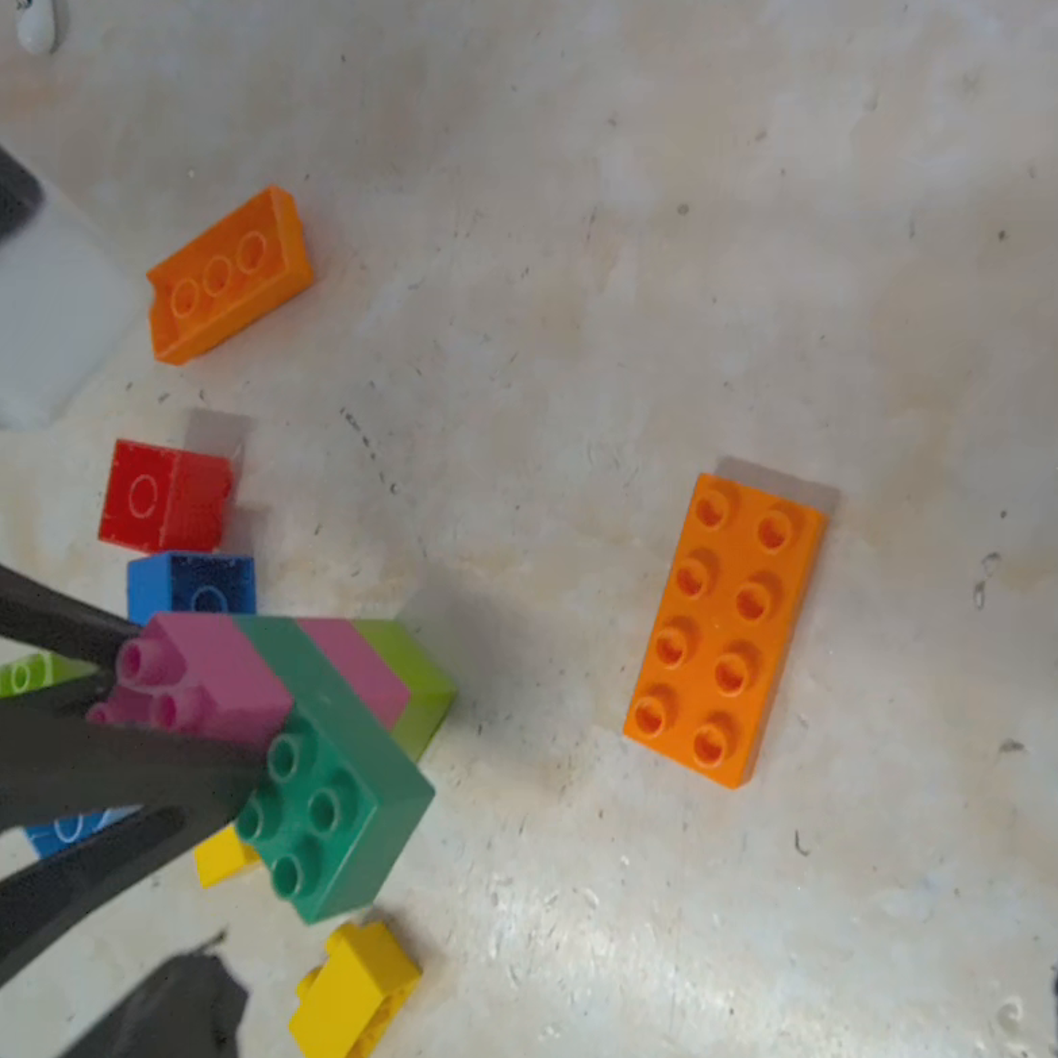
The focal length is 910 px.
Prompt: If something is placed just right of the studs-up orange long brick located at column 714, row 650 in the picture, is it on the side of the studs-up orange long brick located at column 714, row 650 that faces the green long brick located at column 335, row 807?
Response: no

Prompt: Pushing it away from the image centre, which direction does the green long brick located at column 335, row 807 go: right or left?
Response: left

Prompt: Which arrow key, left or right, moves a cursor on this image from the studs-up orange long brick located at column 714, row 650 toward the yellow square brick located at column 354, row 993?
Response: left

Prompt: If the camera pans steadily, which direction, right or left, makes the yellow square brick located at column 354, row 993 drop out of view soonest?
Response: right

